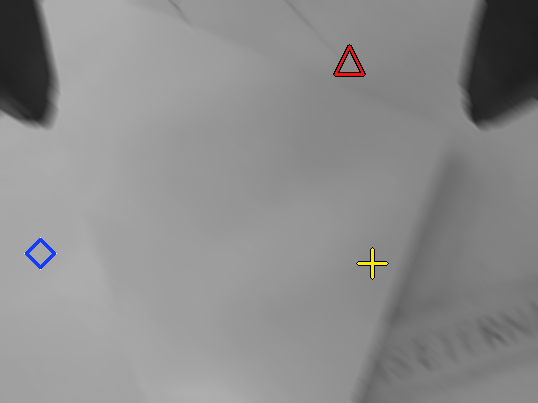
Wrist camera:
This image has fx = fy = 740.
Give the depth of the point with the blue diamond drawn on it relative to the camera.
From where the picture was taken, the point with the blue diamond drawn on it is about 26.9 centimetres away.
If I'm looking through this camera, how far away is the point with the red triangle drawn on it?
Measured from the camera, the point with the red triangle drawn on it is 29.8 centimetres away.
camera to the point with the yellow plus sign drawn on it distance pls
Relative to the camera, the point with the yellow plus sign drawn on it sits at a depth of 26.6 centimetres.
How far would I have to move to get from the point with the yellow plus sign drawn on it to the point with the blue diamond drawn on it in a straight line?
From the point with the yellow plus sign drawn on it to the point with the blue diamond drawn on it it is 12.1 centimetres.
